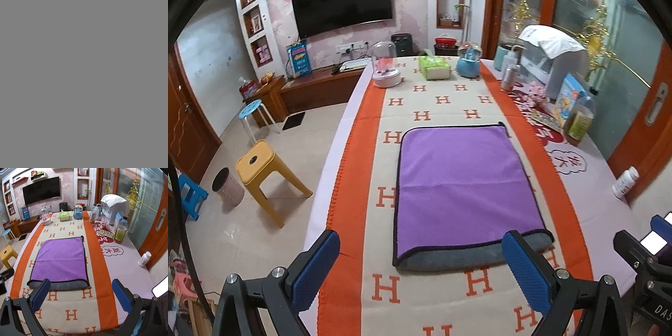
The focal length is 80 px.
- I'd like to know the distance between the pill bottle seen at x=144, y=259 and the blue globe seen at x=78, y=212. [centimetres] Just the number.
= 69.5
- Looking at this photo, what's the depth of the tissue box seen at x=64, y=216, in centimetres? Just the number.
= 70.1
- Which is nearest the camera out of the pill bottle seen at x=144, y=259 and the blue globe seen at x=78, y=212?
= pill bottle
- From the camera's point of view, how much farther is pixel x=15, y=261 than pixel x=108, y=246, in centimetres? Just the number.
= 71.8
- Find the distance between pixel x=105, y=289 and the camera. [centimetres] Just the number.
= 31.5
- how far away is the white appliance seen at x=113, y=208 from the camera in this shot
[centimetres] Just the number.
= 57.5
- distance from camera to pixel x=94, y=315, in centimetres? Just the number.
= 23.5
